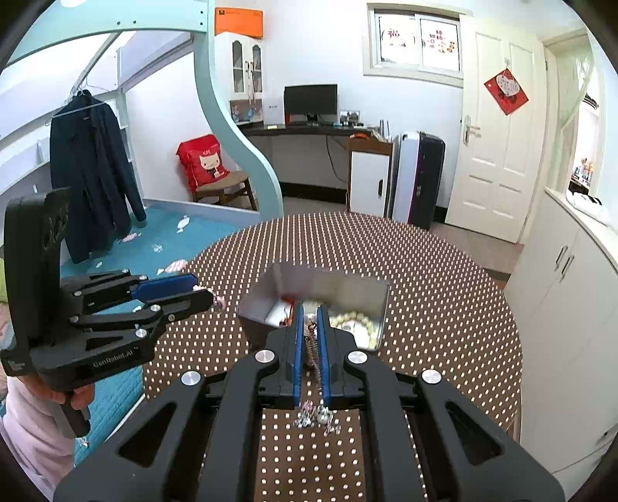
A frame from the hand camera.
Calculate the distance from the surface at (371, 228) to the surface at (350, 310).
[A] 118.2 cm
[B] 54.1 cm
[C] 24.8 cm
C
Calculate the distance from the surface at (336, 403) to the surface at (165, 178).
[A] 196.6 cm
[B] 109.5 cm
A
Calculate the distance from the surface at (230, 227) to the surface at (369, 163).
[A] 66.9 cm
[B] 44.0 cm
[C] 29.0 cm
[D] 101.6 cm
D
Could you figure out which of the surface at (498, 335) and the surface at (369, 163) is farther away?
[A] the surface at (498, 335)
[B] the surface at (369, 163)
B
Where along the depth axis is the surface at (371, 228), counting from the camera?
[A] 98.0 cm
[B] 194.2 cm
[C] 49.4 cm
C
